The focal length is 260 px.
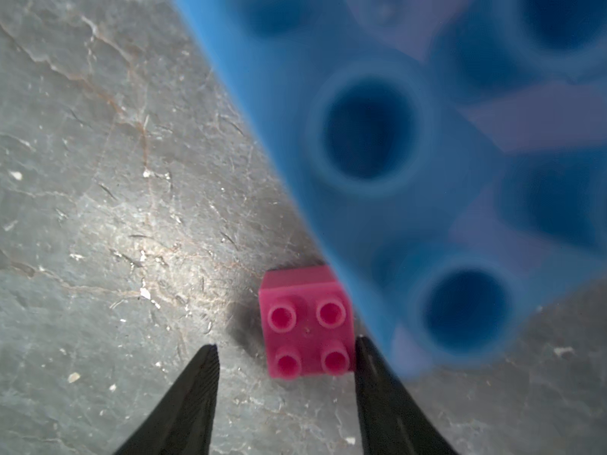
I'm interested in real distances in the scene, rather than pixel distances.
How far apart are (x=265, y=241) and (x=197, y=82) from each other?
0.211ft

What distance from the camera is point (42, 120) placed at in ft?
0.309

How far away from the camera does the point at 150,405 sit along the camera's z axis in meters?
0.115

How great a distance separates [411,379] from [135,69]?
165mm

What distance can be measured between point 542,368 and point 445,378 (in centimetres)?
3.9

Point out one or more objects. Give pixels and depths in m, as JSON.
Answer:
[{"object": "loose pink lego brick", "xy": [305, 321], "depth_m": 0.089}]

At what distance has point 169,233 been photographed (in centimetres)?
10.3

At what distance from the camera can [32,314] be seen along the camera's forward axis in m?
0.106

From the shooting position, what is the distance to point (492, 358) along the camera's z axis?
4.56 inches

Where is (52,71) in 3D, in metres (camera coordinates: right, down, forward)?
(-0.101, -0.059, 0.092)

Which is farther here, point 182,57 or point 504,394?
point 504,394

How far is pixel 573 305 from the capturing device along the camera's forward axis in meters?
0.113

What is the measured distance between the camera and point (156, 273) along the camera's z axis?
10.5 cm

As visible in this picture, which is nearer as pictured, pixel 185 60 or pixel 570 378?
pixel 185 60

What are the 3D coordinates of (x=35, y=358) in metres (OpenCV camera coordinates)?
(-0.126, 0.058, 0.109)

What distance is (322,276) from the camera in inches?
3.72

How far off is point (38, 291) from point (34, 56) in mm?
93
